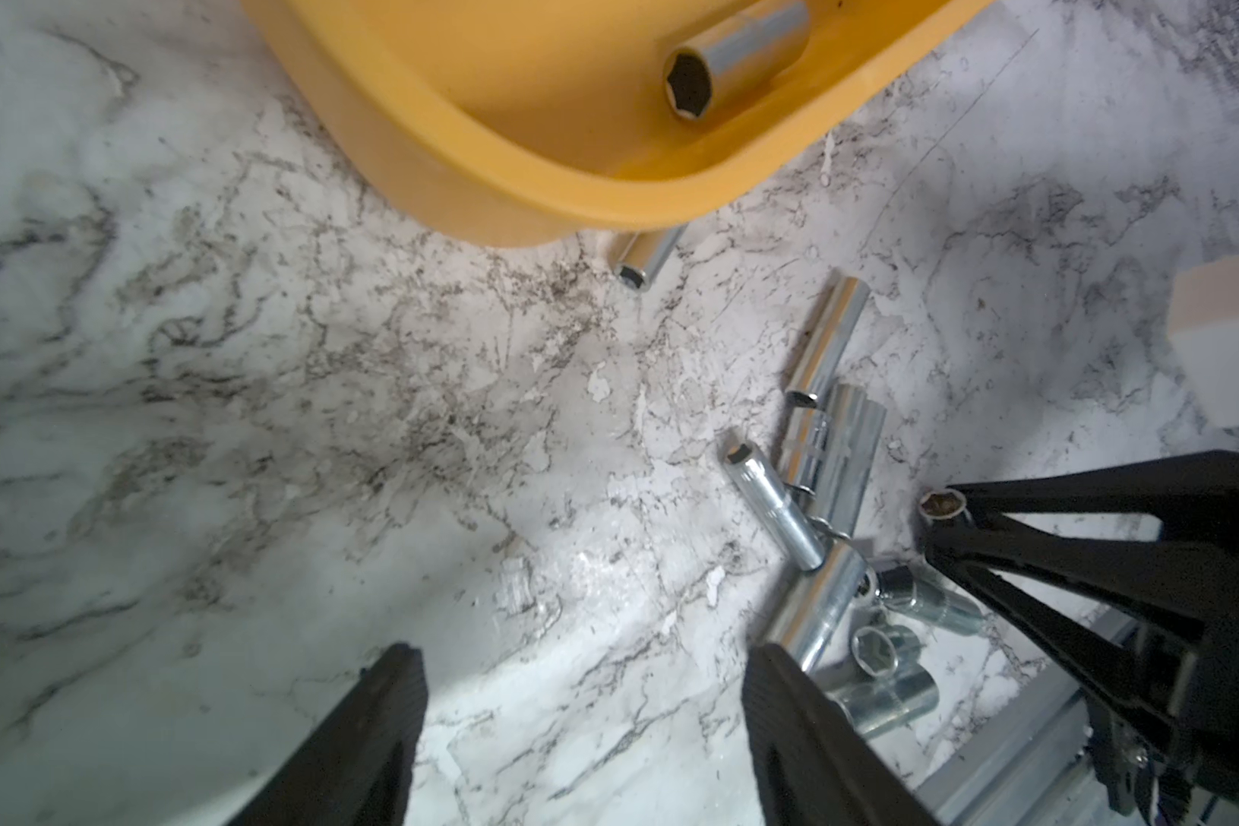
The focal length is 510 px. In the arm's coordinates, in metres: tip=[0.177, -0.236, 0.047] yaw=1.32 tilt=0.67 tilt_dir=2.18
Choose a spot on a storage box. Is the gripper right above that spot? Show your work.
Storage box: pixel (463, 174)
Spot straight below the gripper: (505, 596)
Offset right in the picture: about -0.028 m
Offset up in the picture: about 0.072 m
Picture right, in the arm's axes = (cos(yaw), sin(yaw)) = (cos(1.32), sin(1.32)) = (0.248, 0.969)
Picture up, in the arm's axes = (-sin(yaw), cos(yaw)) = (-0.969, 0.248)
Move = offset right * picture right + offset up * picture up = -0.028 * (0.248, 0.969) + 0.072 * (-0.969, 0.248) = (-0.077, -0.009) m
New position = tip + move = (0.177, -0.236) + (-0.077, -0.009) = (0.100, -0.245) m
Distance to move = sqrt((-0.077)^2 + (-0.009)^2) = 0.078 m
Lined up (within 0.02 m)? 0.078 >= 0.02, so no
